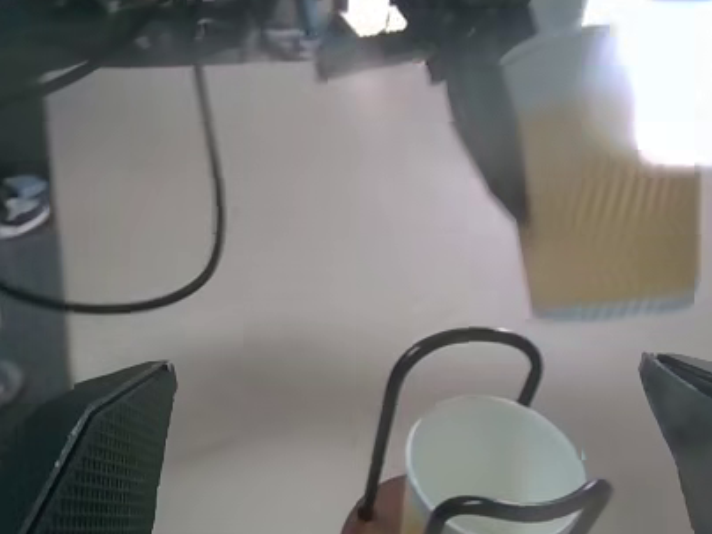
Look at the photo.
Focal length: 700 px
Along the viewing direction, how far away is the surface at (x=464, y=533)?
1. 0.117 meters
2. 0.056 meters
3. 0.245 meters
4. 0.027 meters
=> 3.
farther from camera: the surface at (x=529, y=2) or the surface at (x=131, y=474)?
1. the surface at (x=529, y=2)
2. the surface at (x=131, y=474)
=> 1.
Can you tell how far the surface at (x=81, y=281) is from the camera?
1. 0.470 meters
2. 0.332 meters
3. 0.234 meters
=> 1.
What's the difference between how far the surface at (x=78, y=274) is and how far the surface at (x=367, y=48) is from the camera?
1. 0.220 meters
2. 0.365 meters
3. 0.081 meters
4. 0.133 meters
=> 1.
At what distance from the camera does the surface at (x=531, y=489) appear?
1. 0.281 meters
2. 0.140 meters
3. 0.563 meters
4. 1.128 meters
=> 1.
